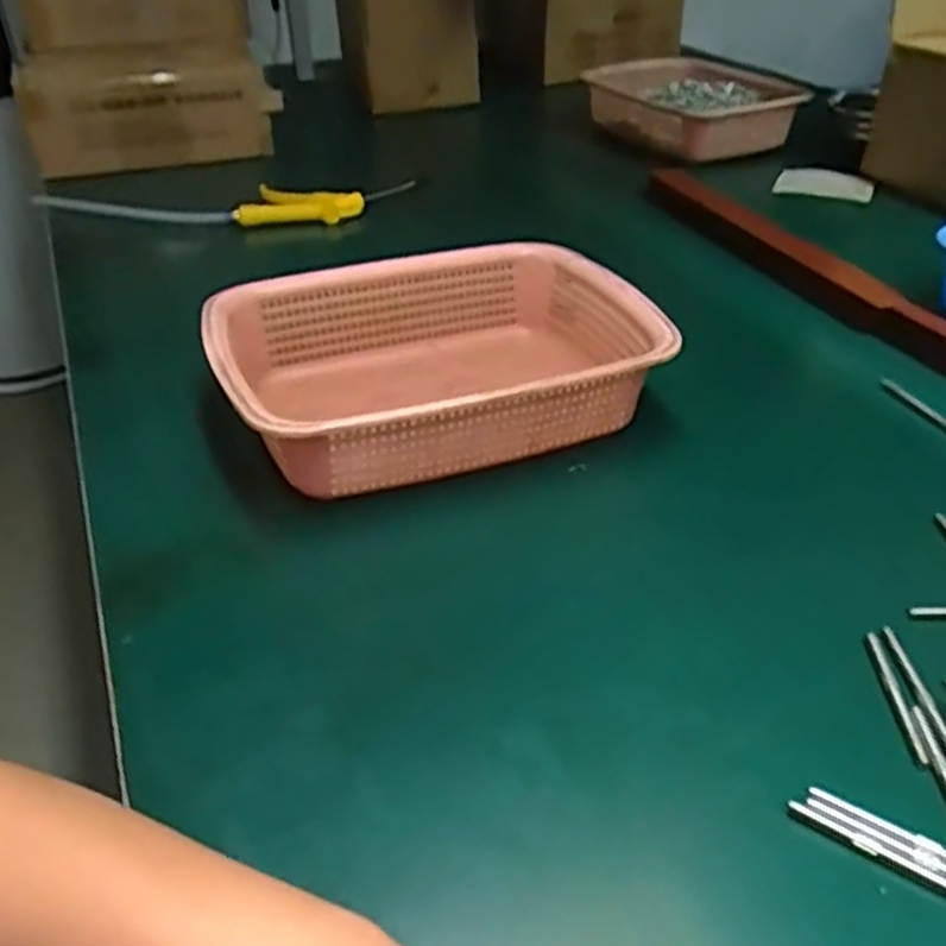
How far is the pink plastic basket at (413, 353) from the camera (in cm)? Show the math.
Edges: (227, 401), (677, 326)
True size ≈ 32.0 cm
Size in the image = √((677 − 227)² + (401 − 326)²) = 456 px
Focal length ≈ 890 px
Distance from the camera = focal length × true size ÷ size in the image = 890 × 32.0 ÷ 456 = 62.5 cm
